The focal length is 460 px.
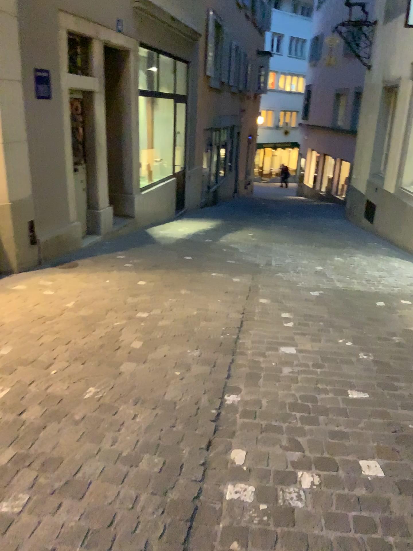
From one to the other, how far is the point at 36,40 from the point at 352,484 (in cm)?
442

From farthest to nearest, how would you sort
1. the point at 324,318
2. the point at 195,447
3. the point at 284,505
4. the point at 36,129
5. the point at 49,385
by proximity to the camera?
1. the point at 36,129
2. the point at 324,318
3. the point at 49,385
4. the point at 195,447
5. the point at 284,505

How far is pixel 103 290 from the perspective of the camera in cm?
412

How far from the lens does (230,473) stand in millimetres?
1939

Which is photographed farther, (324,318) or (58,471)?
(324,318)

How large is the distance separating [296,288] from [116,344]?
225 centimetres

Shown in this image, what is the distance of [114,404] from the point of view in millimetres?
2352

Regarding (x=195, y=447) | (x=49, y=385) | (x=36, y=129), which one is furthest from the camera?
(x=36, y=129)

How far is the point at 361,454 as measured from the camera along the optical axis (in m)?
2.07

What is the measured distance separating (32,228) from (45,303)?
1.26m

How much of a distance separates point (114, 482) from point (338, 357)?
1.80 meters

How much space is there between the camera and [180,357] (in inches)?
116

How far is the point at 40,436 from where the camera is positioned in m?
2.06

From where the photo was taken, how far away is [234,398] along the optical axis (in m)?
2.53

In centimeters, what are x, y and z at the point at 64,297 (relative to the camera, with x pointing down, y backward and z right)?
(23, -386, -119)

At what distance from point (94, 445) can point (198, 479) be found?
1.59 feet

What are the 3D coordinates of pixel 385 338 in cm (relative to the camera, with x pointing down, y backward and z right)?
(51, -343, 134)

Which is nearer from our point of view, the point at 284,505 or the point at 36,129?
the point at 284,505

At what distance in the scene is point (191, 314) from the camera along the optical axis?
3732 millimetres

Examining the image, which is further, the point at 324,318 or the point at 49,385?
the point at 324,318

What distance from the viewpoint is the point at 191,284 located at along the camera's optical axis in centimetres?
455

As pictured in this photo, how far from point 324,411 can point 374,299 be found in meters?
2.26

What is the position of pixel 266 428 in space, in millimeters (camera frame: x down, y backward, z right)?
(783, -2264, 301)
